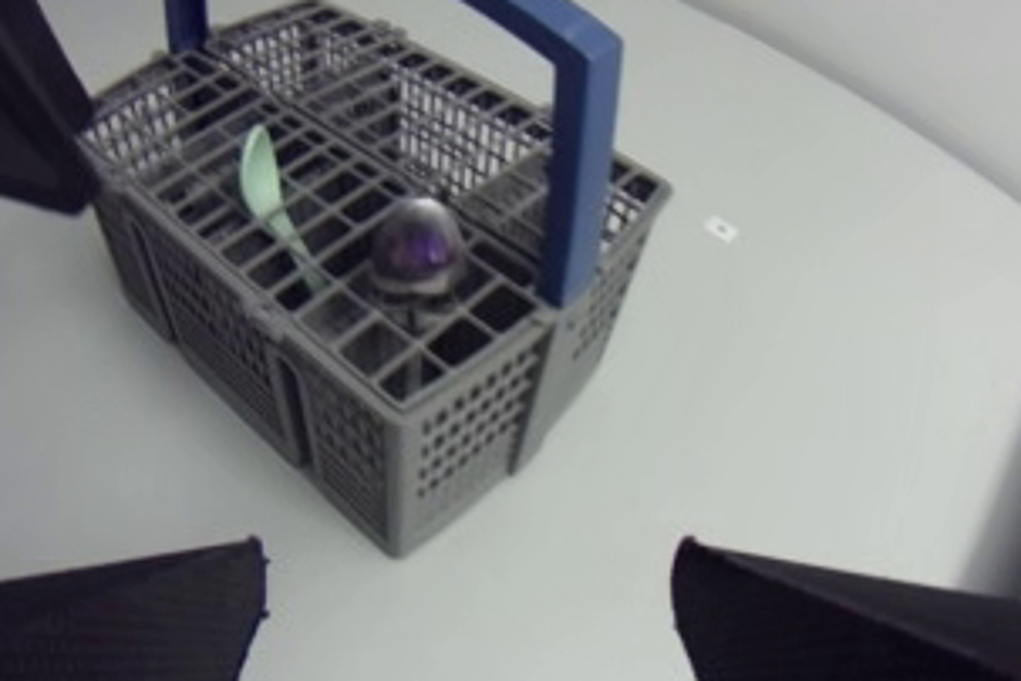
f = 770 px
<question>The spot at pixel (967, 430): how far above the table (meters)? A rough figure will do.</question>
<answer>0.00 meters</answer>
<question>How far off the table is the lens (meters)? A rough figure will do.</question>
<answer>0.30 meters</answer>
